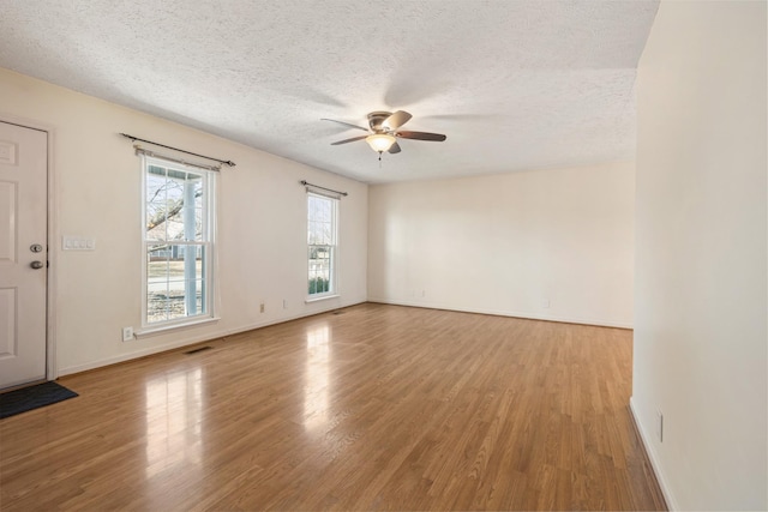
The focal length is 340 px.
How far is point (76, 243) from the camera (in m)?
3.05
